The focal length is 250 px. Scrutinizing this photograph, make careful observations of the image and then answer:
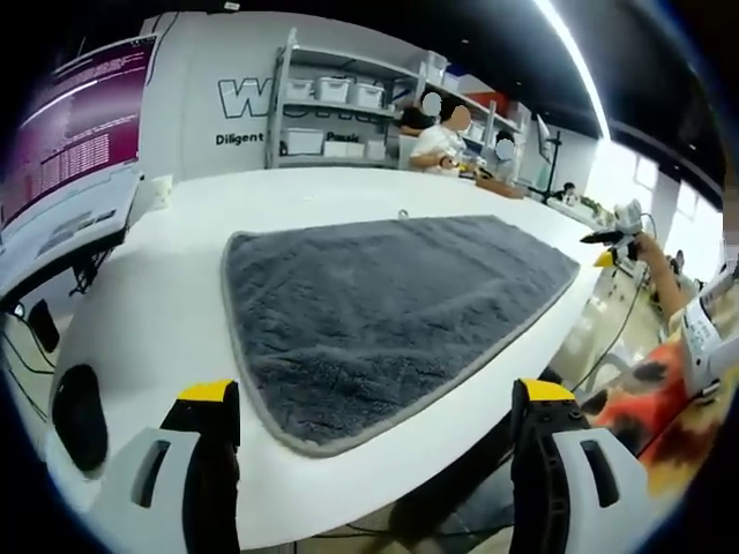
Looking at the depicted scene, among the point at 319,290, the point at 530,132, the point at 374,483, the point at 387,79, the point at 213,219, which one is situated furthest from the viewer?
the point at 530,132

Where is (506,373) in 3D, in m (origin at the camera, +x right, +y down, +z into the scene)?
(0.121, 0.088, 0.190)

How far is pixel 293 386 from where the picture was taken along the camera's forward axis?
0.509 ft

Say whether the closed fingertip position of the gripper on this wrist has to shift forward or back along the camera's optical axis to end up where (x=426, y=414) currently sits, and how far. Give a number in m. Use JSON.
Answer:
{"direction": "forward", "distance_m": 0.029}

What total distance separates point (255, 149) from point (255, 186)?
2069 mm

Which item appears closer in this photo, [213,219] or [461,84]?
[213,219]

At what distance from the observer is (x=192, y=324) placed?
0.605ft

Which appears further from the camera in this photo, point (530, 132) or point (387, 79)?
point (530, 132)

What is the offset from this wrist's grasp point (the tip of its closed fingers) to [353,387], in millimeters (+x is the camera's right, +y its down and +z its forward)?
(-12, 28, 38)

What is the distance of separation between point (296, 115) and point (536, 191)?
102.38 inches

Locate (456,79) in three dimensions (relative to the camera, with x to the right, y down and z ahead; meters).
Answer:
(1.088, -2.629, 2.318)

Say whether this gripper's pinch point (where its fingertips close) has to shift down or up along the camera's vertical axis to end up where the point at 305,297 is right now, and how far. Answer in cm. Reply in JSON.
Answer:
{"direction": "up", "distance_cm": 3.0}

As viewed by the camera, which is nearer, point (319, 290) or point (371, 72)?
point (319, 290)

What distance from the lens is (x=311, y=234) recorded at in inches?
14.63

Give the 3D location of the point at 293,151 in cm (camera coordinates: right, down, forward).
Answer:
(-80.2, -124.8, 211.6)

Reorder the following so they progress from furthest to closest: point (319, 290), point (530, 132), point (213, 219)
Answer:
point (530, 132)
point (213, 219)
point (319, 290)

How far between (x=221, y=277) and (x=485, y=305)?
31.8 centimetres

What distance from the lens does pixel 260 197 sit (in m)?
0.551

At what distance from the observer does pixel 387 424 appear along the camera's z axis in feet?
0.466

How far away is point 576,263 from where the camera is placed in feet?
1.584

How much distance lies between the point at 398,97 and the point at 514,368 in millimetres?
3528

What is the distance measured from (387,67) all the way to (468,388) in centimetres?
283.7

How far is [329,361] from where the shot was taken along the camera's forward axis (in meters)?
0.178

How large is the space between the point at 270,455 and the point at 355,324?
13.4cm

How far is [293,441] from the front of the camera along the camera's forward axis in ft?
0.399

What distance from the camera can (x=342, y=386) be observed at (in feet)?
0.530

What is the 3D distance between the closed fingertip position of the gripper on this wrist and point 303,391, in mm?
62
